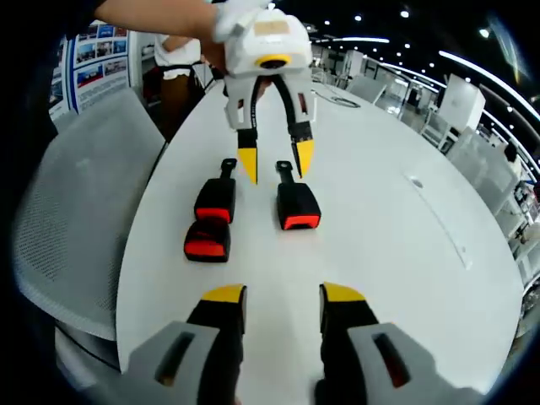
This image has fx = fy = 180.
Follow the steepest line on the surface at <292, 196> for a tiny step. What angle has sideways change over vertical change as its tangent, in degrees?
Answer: 83°.
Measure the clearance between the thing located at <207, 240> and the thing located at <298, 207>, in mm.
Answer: 62 mm.
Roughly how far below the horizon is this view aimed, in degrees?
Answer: 46°.
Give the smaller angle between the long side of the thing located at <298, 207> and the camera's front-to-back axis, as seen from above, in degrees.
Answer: 13°.
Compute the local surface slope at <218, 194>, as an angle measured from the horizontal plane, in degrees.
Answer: 6°.
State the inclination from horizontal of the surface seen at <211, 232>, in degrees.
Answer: 13°.
